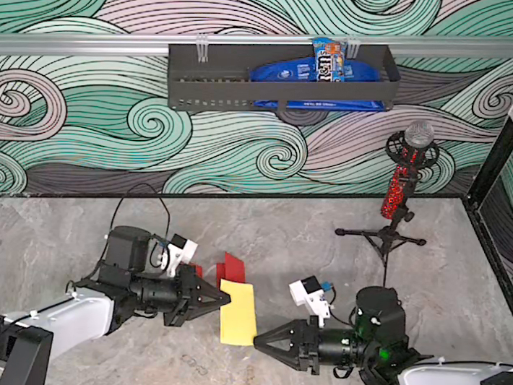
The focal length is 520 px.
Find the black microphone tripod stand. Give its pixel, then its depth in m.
(385, 240), 1.077 m
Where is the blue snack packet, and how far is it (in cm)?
(329, 61), 91.7 cm
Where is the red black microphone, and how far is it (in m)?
(414, 148), 0.969 m
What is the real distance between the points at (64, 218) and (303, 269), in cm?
54.9
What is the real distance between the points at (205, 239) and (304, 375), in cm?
36.8
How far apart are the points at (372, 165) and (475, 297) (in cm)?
36.6
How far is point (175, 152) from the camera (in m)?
1.191
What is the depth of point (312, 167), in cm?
121.3
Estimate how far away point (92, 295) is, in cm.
69.4
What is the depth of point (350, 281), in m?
1.084
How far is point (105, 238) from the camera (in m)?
1.162
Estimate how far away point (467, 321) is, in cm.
102.3
